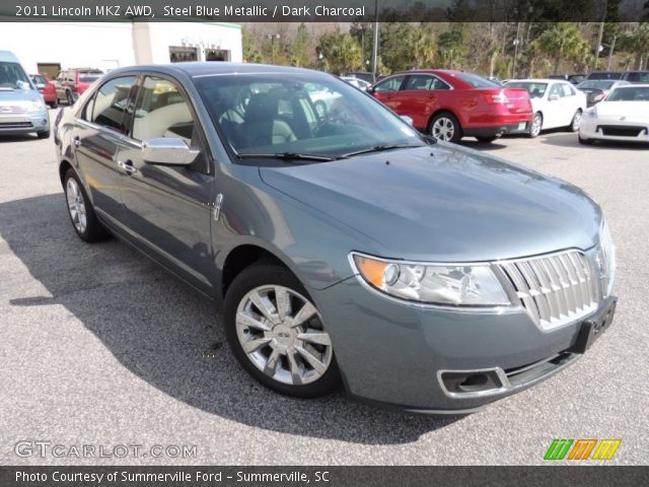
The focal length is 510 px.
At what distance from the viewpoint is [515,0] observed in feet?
212

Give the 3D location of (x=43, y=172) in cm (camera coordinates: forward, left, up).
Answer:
(809, 447, 112)

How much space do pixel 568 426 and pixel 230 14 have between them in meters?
52.8

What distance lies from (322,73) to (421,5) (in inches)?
3123

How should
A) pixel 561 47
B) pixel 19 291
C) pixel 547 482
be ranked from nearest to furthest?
pixel 547 482
pixel 19 291
pixel 561 47

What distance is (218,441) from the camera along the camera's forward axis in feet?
7.47

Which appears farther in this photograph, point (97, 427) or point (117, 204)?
point (117, 204)

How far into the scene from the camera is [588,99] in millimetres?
17109

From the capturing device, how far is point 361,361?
6.97ft

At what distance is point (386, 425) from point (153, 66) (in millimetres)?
2904

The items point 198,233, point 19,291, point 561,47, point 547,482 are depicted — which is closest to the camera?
point 547,482

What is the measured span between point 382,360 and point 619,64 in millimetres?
82548

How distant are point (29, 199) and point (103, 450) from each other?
5.21 m

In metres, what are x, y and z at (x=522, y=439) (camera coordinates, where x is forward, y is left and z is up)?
(2.30, -0.90, -0.89)

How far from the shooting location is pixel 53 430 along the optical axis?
7.64 feet

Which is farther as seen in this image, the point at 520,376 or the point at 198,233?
the point at 198,233

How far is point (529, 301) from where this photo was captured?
2002 millimetres

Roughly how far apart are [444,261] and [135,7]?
46.3 metres

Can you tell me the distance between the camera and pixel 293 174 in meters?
2.55

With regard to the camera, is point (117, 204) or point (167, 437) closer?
point (167, 437)

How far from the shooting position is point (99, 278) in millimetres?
3990

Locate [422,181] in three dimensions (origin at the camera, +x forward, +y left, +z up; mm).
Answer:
(2611, -502, 320)

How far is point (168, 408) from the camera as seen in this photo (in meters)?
2.49
